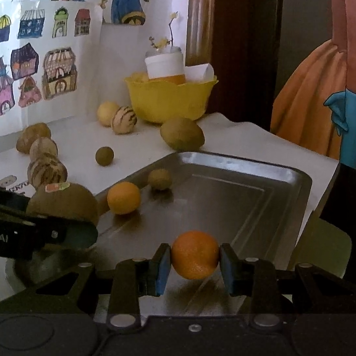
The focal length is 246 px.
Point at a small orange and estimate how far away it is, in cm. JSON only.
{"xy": [195, 254], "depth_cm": 13.9}
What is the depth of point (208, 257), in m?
0.140
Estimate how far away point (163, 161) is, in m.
0.343
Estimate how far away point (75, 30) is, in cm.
38.3
